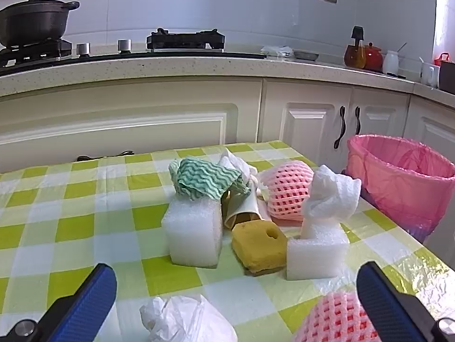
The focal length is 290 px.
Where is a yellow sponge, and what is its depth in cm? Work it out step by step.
Pixel: (260, 243)
Opposite edges: (235, 252), (286, 239)
Apparent span = sqrt((286 - 235)**2 + (252 - 239)**2) = 53 px
Actual span ~ 5.9 cm
Depth = focal length * actual span / apparent span = 290 * 5.9 / 53 = 32.3 cm
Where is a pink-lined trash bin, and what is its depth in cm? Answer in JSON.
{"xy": [409, 182], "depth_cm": 41.4}
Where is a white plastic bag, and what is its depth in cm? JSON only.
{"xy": [192, 341], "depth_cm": 16.4}
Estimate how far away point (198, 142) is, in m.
0.665
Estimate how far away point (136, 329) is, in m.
0.230
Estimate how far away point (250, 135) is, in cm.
71.1
